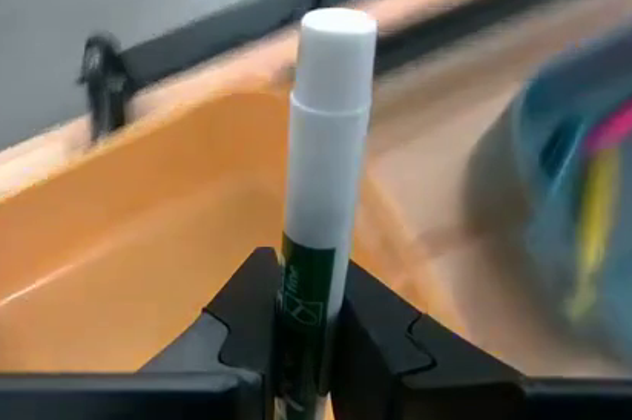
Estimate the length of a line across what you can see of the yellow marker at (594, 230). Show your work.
Physical size ≈ 8.4 cm
Endpoints: (582, 316), (606, 149)
Size in the image = √((606 - 582)² + (316 - 149)²) = 169 px
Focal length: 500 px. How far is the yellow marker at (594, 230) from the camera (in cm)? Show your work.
Depth = focal length · physical size / size in the image = 500 · 8.4 / 169 = 24.9 cm
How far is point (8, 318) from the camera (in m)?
0.230
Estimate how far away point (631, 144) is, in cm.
25.6
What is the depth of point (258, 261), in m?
0.098
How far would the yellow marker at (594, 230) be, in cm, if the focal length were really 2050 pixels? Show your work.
Depth = focal length · physical size / size in the image = 2050 · 8.4 / 169 = 101.9 cm
